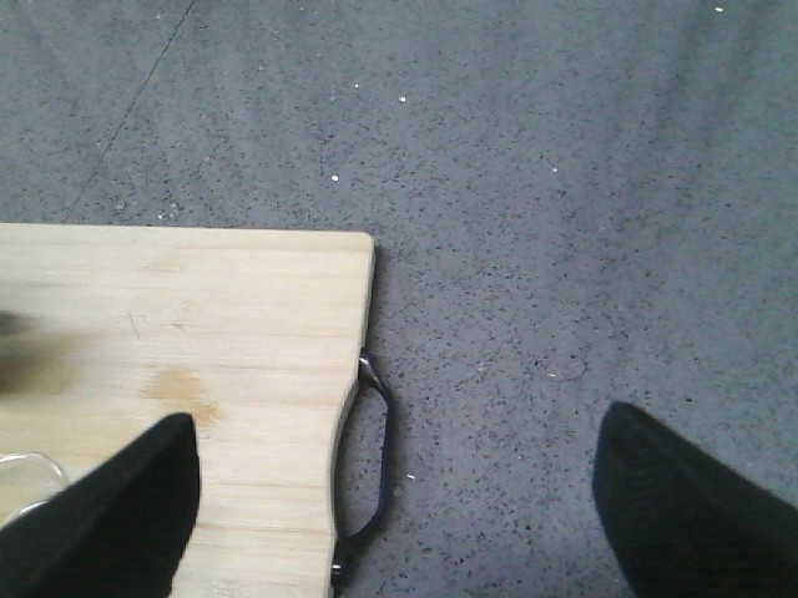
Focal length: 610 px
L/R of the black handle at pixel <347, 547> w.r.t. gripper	left
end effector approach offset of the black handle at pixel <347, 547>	110mm
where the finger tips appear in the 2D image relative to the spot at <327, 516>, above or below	above
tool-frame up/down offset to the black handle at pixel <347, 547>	down by 128mm
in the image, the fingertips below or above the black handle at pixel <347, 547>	above
